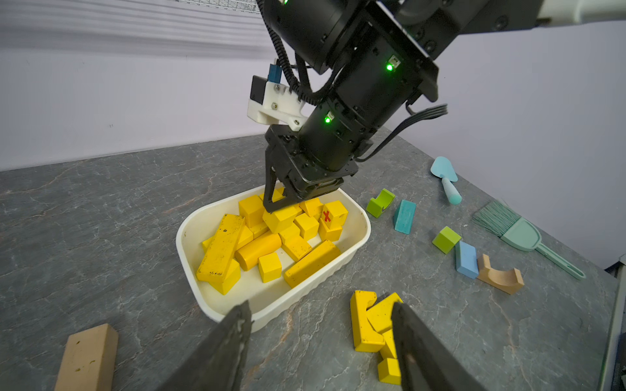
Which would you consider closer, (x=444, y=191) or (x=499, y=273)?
(x=499, y=273)

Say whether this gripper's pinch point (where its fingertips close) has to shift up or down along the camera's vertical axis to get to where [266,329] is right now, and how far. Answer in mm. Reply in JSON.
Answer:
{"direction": "down", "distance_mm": 104}

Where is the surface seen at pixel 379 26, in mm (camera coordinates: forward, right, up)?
(138, 40, 98)

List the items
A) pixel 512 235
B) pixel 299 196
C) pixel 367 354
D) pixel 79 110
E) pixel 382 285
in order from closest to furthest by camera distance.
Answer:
pixel 299 196 < pixel 367 354 < pixel 382 285 < pixel 79 110 < pixel 512 235

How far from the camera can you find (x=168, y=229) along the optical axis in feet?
1.12

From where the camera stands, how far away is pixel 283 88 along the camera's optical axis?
0.735 ft

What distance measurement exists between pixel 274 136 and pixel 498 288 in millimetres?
425

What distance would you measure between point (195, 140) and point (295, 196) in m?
0.43

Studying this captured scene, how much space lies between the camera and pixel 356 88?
0.16 m

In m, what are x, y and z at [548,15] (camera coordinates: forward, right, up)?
(0.114, 0.121, 0.086)

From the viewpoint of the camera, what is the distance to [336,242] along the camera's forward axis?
0.37 m

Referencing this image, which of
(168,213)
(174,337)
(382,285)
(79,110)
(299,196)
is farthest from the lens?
(79,110)

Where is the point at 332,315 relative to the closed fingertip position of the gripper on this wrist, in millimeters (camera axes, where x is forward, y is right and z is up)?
(195, 21, -102)

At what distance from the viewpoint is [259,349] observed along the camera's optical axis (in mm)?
249

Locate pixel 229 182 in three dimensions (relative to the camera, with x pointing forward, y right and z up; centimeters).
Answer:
(44.4, -17.5, 1.9)

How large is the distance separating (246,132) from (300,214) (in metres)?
0.33

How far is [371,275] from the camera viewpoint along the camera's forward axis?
13.48 inches

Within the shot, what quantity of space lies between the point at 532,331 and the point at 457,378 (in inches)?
16.12

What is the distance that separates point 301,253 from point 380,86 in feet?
0.80

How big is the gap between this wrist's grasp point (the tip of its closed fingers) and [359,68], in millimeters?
148

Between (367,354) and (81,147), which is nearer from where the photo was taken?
(367,354)

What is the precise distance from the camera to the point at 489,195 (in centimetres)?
58.3

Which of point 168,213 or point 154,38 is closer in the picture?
point 168,213

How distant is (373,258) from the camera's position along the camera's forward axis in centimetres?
36.8

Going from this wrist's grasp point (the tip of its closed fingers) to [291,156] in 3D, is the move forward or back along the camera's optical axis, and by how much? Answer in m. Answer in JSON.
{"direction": "forward", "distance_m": 0.102}

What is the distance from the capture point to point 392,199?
0.45 m

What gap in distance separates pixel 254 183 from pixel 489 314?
0.45 meters
